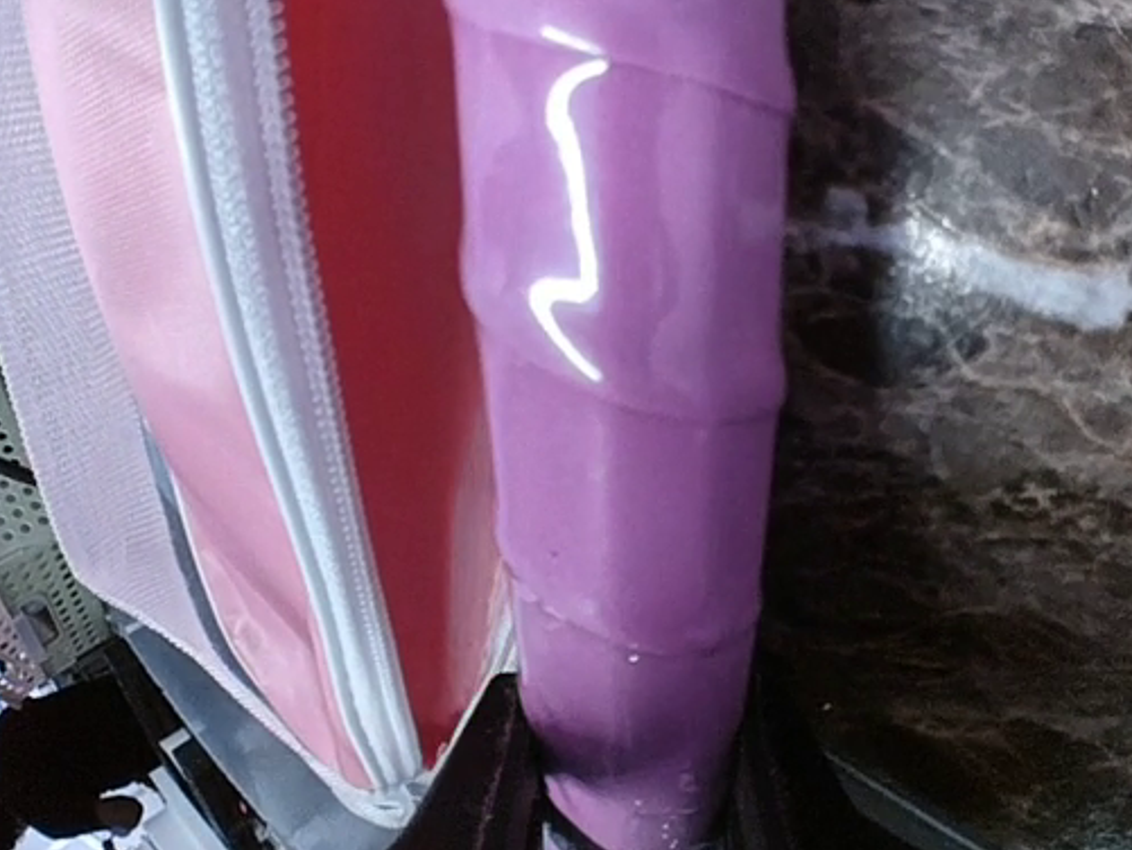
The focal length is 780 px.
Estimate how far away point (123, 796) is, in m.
1.741
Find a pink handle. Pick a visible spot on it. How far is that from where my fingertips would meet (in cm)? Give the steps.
Where the fingertips would meet: pixel (635, 706), depth ≈ 9.4 cm
Pink handle: pixel (620, 335), depth ≈ 6.2 cm
Forward = object depth - fingertip depth = 6.2 - 9.4 = -3.2 cm
Right of the fingertips ≈ -0.1 cm
Down from the fingertips ≈ -5.0 cm
Total distance = sqrt(forward^2 + right^2 + down^2) = sqrt((-3.2)^2 + (-0.1)^2 + (-5.0)^2) = 5.9 cm
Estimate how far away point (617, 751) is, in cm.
7.1
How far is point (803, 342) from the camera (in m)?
0.079
